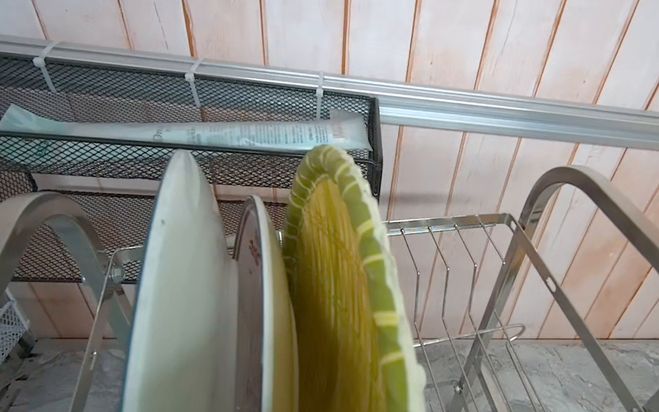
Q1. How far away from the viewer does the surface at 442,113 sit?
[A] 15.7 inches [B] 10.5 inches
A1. A

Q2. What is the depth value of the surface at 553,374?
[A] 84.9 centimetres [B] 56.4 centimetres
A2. B

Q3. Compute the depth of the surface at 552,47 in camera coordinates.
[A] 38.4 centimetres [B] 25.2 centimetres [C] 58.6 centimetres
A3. A

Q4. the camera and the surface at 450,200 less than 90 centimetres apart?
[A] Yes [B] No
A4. A

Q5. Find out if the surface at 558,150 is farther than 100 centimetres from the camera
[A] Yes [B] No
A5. B

